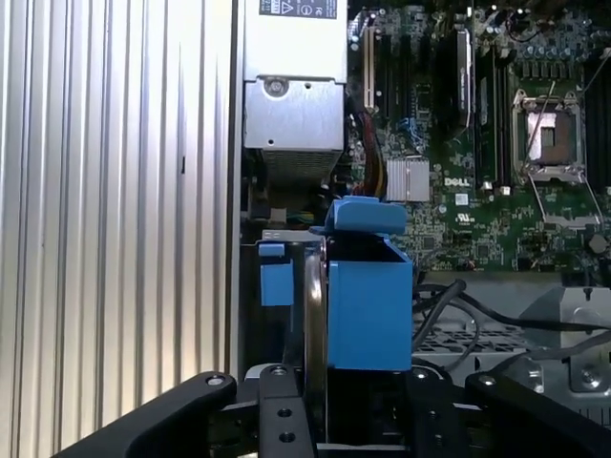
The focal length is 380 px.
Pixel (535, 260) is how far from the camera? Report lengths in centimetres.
around 39.3 cm
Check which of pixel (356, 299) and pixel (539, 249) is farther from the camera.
pixel (539, 249)
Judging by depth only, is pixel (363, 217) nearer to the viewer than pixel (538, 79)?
yep
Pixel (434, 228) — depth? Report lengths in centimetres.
around 38.9 cm
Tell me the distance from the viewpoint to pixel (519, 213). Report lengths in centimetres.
around 39.8 cm
